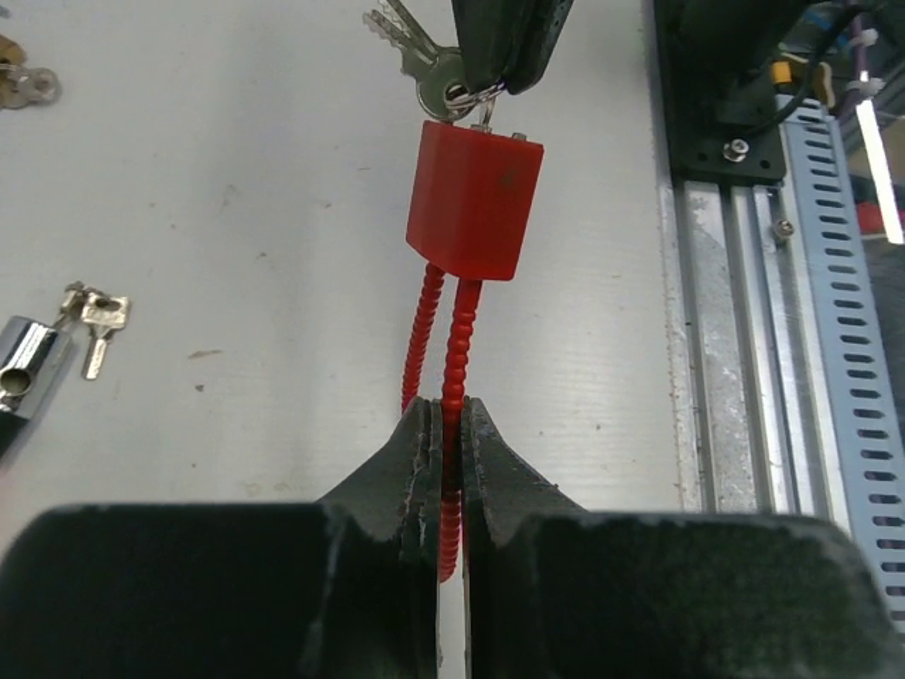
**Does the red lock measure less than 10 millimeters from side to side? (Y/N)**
N.

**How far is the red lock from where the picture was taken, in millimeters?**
108 millimeters.

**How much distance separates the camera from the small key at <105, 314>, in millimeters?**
258 millimeters.

